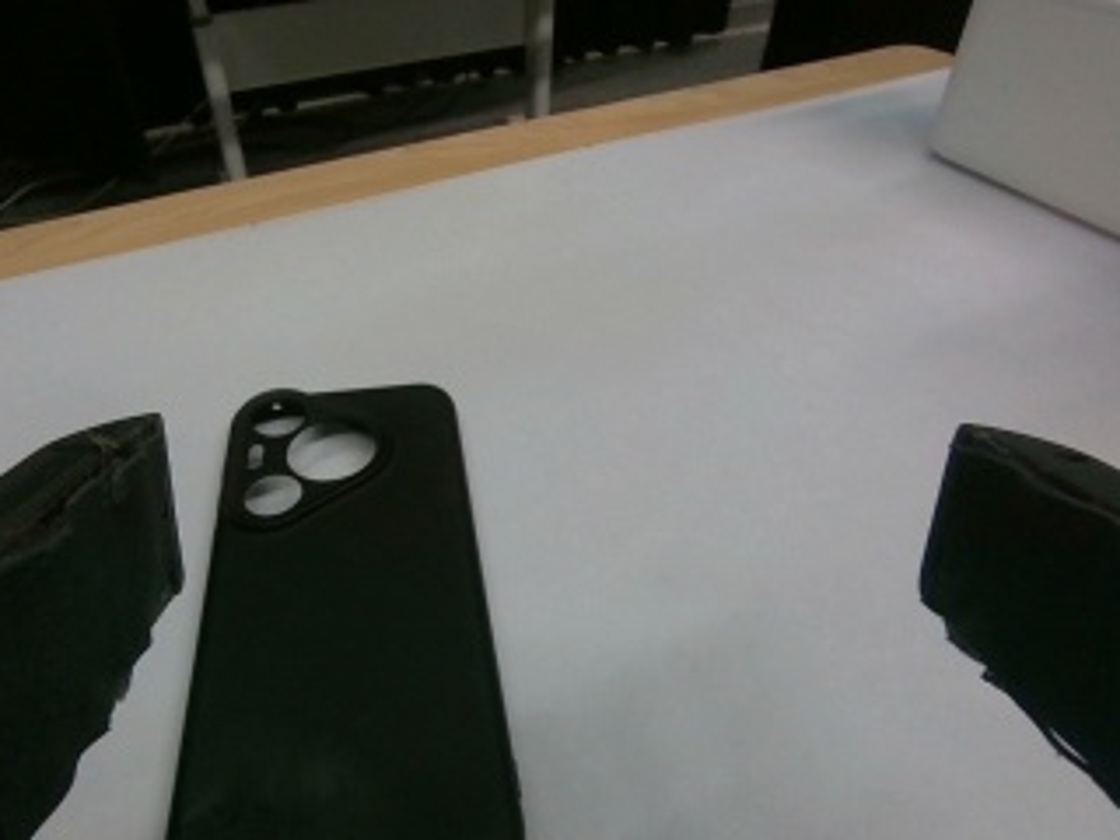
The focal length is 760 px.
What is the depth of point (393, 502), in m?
0.23
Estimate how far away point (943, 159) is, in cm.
42.5
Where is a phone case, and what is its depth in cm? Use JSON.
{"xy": [341, 614], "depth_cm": 20.4}
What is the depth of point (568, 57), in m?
2.37
